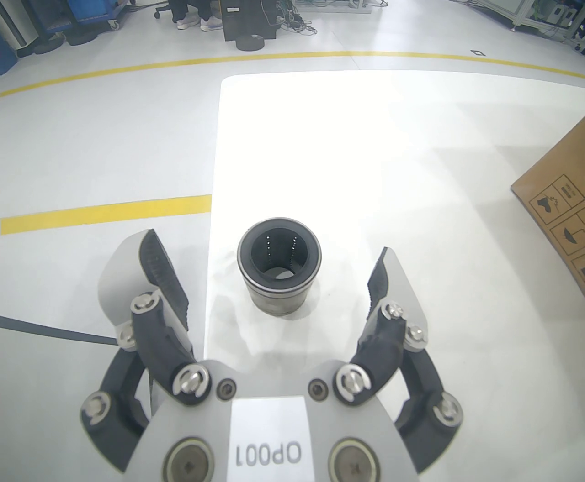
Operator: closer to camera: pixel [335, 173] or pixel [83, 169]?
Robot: Pixel [335, 173] is nearer.
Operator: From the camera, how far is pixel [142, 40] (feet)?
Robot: Pixel [142, 40] sits about 6.5 ft away.
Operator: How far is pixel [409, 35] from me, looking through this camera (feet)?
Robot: About 7.0 ft.
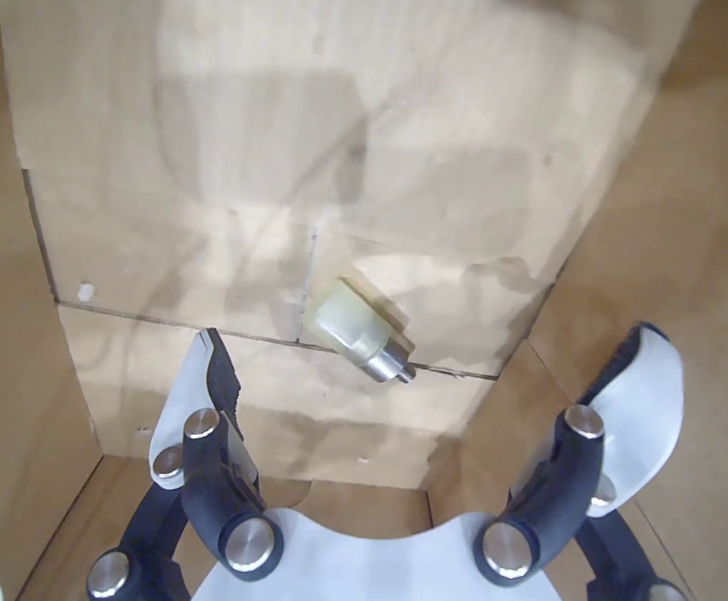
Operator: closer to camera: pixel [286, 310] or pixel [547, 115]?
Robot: Pixel [547, 115] is nearer.
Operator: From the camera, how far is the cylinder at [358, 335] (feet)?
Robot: The cylinder at [358, 335] sits about 0.5 ft away.
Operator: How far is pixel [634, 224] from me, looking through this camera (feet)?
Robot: About 0.4 ft.
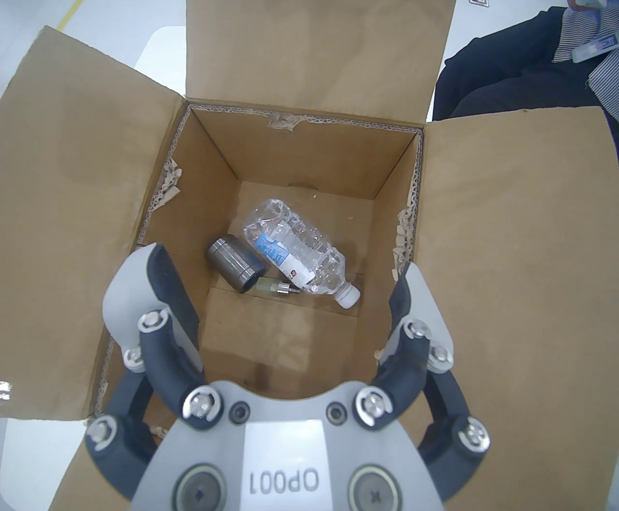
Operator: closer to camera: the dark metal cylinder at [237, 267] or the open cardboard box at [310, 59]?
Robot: The open cardboard box is nearer.
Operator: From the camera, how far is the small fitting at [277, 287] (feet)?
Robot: The small fitting at [277, 287] sits about 1.1 ft away.
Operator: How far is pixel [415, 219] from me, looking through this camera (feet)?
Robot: About 0.6 ft.
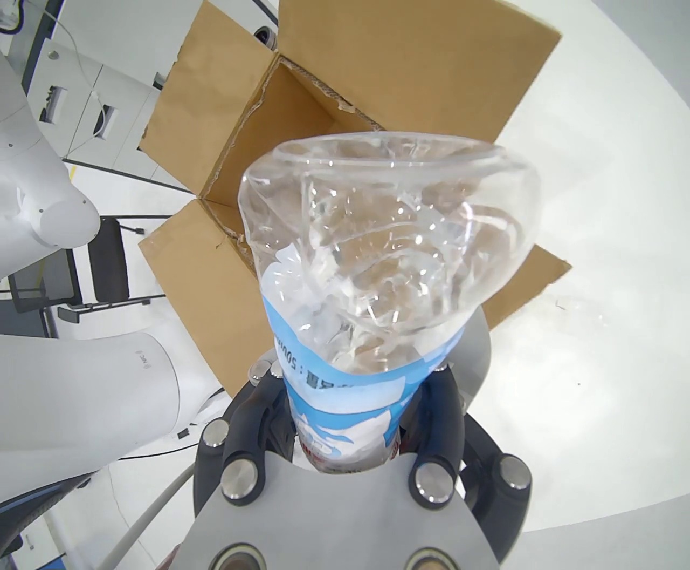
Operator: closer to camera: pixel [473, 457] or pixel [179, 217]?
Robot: Pixel [473, 457] is nearer.
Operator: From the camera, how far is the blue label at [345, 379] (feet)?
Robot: The blue label at [345, 379] sits about 0.2 ft away.
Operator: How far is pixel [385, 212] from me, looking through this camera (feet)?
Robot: About 0.2 ft.
